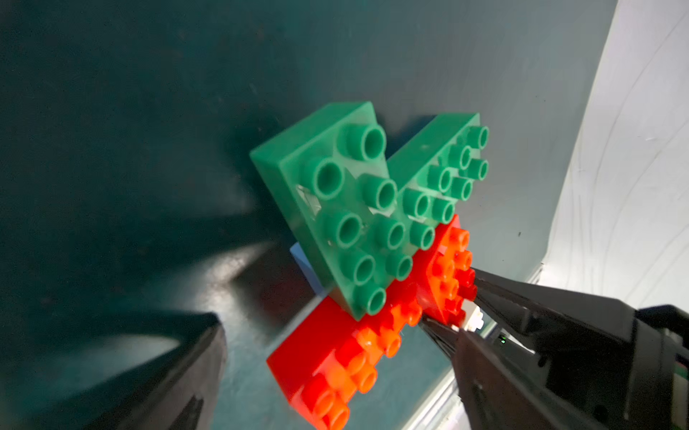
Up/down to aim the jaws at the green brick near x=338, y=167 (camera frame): up
